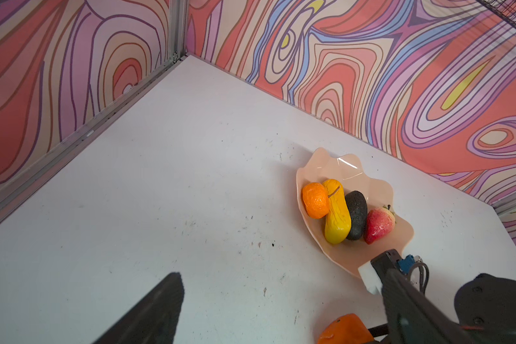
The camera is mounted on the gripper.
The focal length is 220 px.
Which way should the yellow elongated fruit at (337, 218) slide to get closer to the centre of the photo, right or left?
left
With 12 o'clock as straight ahead, which is closer to the direction of the yellow elongated fruit at (337, 218) for a viewer in front of the camera looking back at it: 9 o'clock or 3 o'clock?
9 o'clock
